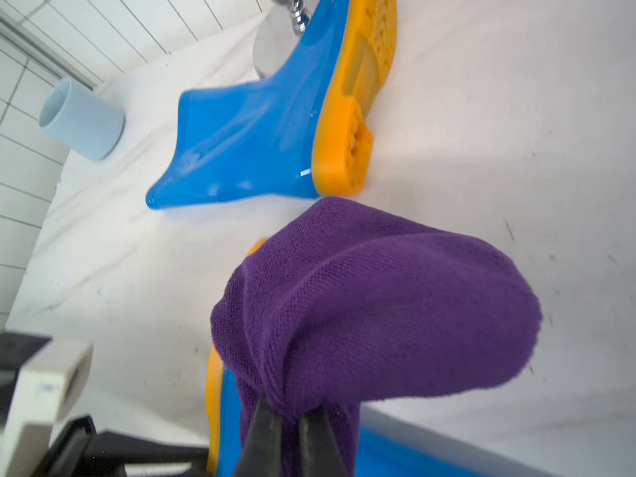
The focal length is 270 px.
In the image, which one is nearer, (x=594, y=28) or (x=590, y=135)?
(x=590, y=135)

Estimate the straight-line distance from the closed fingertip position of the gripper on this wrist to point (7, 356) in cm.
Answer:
13.8

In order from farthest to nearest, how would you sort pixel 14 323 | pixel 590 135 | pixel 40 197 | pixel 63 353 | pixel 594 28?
pixel 40 197 → pixel 14 323 → pixel 594 28 → pixel 590 135 → pixel 63 353

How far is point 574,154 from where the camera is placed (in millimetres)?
204

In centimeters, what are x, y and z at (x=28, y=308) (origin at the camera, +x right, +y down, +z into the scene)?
(-48.5, 10.9, 39.8)

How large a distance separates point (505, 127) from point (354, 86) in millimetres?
122

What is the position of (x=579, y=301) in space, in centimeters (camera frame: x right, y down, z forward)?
(15.9, 3.6, 18.1)

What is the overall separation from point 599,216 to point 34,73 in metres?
0.875

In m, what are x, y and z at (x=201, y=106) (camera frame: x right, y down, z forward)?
(-0.155, -0.163, 0.338)

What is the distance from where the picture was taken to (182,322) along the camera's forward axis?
0.281m

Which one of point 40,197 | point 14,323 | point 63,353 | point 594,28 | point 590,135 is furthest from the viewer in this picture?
point 40,197

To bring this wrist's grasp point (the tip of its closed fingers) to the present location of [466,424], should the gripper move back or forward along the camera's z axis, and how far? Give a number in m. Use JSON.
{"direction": "forward", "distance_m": 0.086}

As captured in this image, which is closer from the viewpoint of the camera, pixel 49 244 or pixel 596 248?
pixel 596 248

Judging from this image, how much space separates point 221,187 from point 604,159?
307 mm

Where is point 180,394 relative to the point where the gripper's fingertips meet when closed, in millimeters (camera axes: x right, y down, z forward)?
(-131, 97, 161)

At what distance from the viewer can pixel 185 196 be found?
301 mm

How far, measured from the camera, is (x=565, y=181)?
0.201 metres

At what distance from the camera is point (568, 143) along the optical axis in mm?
207

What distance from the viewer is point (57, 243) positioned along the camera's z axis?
42.0 centimetres

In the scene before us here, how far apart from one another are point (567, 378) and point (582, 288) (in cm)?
5.2

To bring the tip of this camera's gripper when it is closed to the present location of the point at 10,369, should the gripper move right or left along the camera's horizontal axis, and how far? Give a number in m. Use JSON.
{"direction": "left", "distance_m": 0.132}

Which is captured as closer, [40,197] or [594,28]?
[594,28]

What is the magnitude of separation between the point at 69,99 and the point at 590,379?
2.121 ft

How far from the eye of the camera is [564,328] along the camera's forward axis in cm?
17.9

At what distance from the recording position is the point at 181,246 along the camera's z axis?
1.027 feet

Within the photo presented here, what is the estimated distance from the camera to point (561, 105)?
8.52 inches

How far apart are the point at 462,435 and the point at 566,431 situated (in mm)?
53
